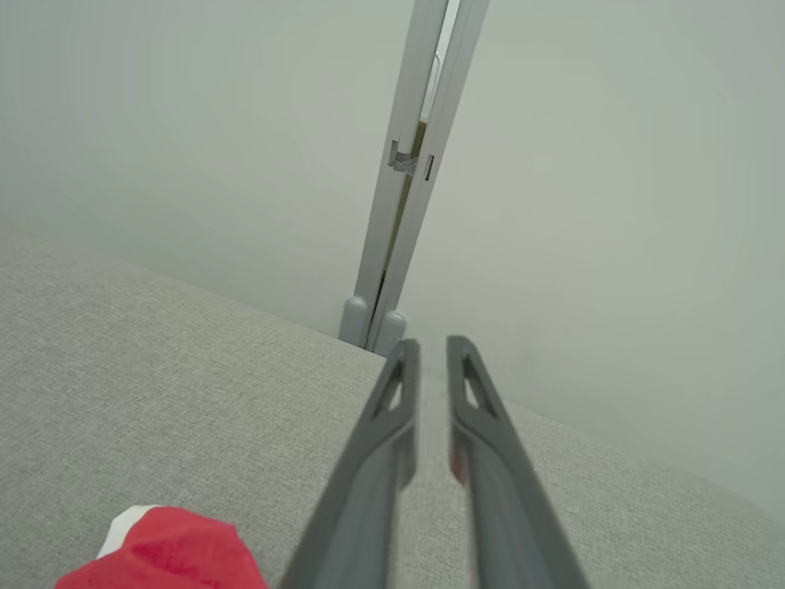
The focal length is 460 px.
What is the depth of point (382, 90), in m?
0.591
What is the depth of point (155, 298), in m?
0.451
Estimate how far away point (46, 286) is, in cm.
41.9
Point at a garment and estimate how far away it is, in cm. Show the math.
Pixel: (168, 575)
Endpoints: (64, 576), (263, 576)
Apparent span = 263 - 64 = 199 px
True span ≈ 8.9 cm
Depth = focal length * true span / apparent span = 460 * 8.9 / 199 = 20.6 cm
